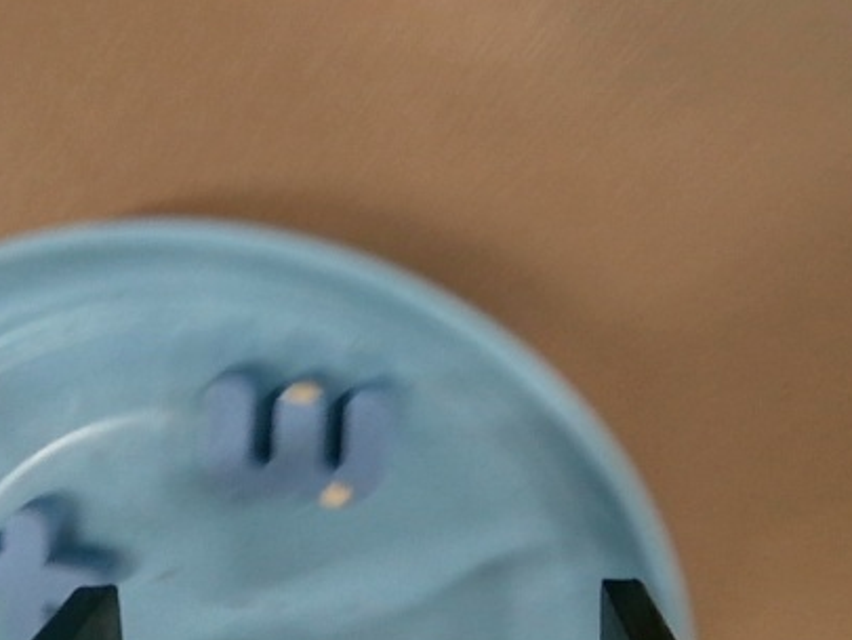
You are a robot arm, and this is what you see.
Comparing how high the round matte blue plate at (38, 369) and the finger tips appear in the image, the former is higher.
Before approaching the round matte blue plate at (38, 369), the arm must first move 2.5 inches left and 1.8 inches up.
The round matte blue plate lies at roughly 6.3 inches from the camera.
